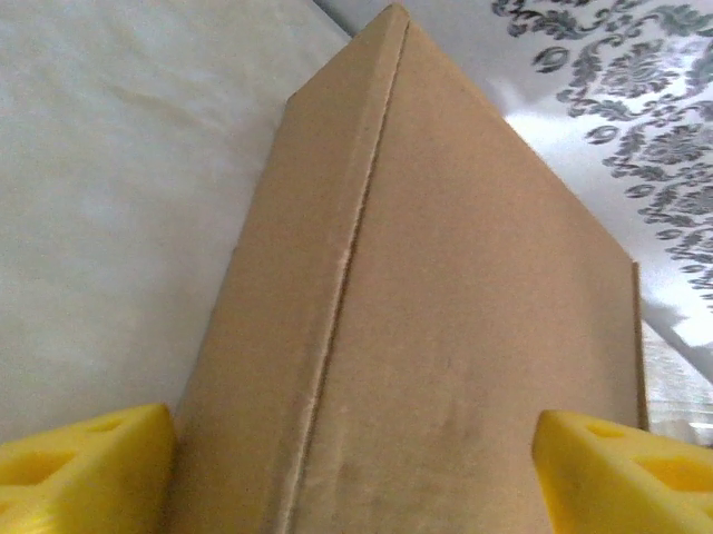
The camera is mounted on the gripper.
> From where the camera sits, does the spot at pixel 611,470 lie nearer than the spot at pixel 236,306?
yes
> Please report the distance between the lens and the spot at pixel 375,483. No need to be exact. Reply in plain English.
Around 8 centimetres.
> Distance from the spot at pixel 349,356 to the spot at pixel 633,437? No need to be exact. Reply in plain English.
They're about 5 centimetres apart.
> Is the separation between the spot at pixel 323,249 and the camera under 7 centimetres?
no
> Tell me how far it is between the spot at pixel 236,306 and the spot at pixel 429,474. No need to be exact. Reply in plain English.
They're about 6 centimetres apart.
> Guess how far the spot at pixel 349,356 is from the lens. No need to be exact. Reply in plain English.
8 centimetres from the camera.
> Quick one: depth of the spot at pixel 633,437? No need to be exact. Reply in plain English.
Around 8 centimetres.
